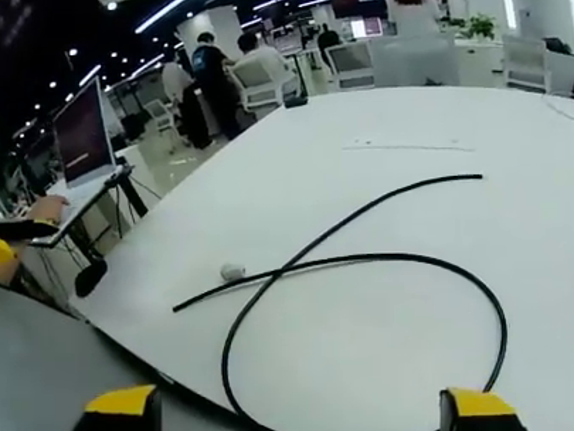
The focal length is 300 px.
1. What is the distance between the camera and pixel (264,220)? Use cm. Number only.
51.7
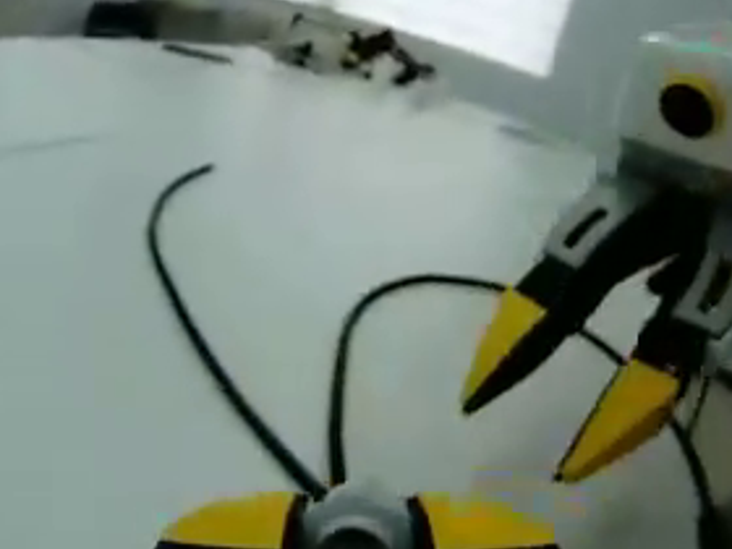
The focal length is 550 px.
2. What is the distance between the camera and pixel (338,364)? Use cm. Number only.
28.7
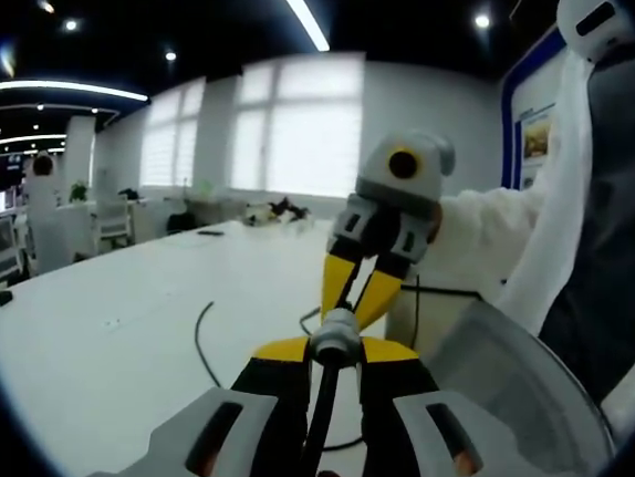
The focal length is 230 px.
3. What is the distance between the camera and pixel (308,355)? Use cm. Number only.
9.3
